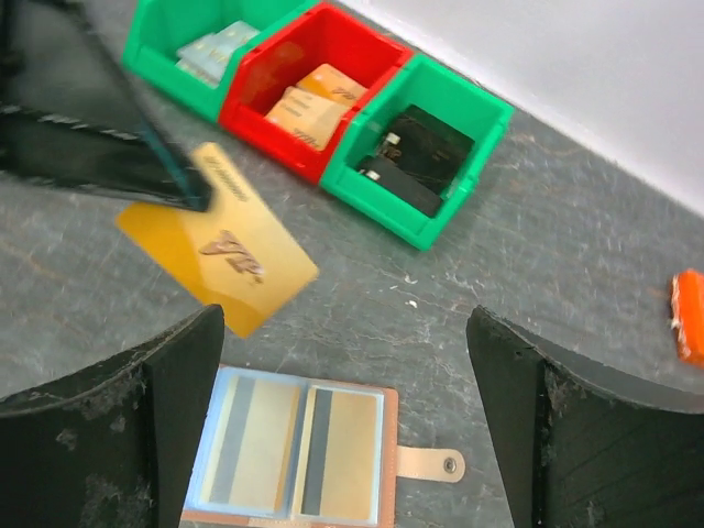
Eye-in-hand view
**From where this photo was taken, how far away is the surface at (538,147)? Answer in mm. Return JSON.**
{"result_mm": 545}

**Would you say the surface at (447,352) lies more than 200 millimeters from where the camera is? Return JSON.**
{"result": true}

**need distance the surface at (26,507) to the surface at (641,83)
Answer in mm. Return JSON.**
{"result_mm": 650}

